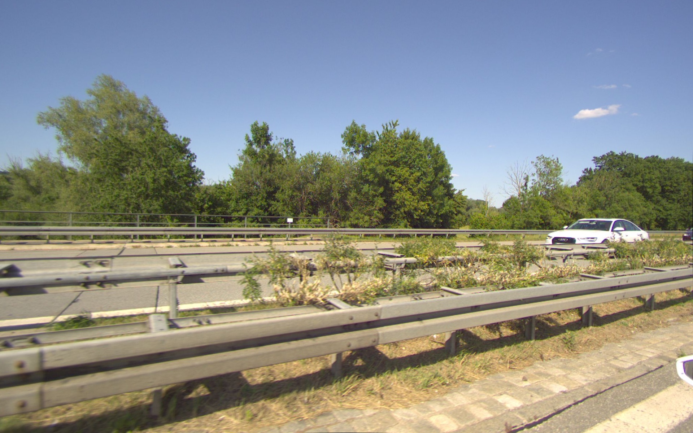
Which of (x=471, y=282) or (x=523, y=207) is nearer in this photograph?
(x=471, y=282)

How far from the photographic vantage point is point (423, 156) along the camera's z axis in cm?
3834

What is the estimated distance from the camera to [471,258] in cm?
501

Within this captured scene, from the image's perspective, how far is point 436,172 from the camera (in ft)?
147

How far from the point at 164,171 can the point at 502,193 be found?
65.1 metres

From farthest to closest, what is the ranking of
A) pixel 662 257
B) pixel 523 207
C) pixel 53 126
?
pixel 523 207 → pixel 53 126 → pixel 662 257

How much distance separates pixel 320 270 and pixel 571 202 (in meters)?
81.6

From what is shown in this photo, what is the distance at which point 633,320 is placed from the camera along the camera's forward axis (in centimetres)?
530

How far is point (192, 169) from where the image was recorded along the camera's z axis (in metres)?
28.9

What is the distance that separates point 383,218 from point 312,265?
3480 centimetres

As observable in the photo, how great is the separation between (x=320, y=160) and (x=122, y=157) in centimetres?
1577

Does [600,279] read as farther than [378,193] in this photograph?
No

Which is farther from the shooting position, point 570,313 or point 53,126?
point 53,126

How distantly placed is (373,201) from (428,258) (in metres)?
29.6

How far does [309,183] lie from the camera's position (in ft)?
102

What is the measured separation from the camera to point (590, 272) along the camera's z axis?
4822 millimetres

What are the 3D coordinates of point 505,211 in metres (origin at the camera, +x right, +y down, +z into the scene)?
(30.38, -1.33, 69.27)

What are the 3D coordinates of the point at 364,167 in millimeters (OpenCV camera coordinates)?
(1479, -4628, 33415)

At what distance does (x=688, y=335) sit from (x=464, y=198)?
5049 centimetres

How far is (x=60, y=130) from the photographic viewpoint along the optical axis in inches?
1229

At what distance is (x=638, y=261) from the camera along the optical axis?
7186 millimetres

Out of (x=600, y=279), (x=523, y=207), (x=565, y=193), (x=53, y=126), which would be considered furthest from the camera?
(x=565, y=193)

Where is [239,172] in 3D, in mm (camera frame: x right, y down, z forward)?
(-9592, -3905, 31166)
